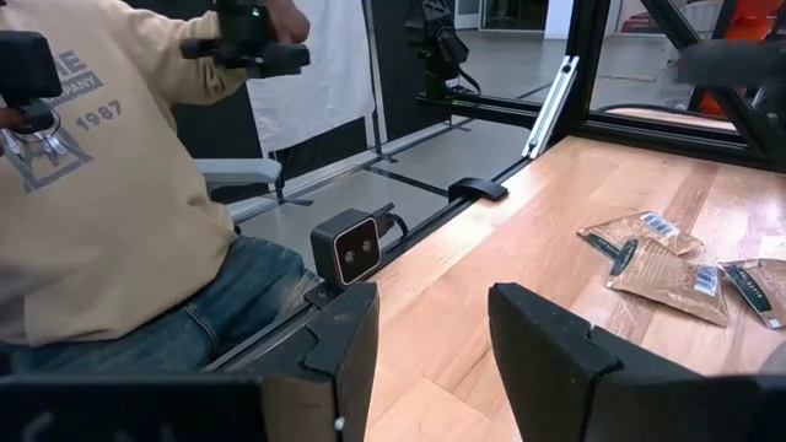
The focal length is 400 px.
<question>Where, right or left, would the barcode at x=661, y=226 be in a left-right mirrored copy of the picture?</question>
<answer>Left.</answer>
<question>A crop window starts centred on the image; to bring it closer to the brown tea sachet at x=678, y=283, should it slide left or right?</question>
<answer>Right.</answer>
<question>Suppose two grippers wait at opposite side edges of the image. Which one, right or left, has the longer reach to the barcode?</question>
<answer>Left.</answer>
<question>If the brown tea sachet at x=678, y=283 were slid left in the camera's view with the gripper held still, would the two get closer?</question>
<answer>Yes.</answer>
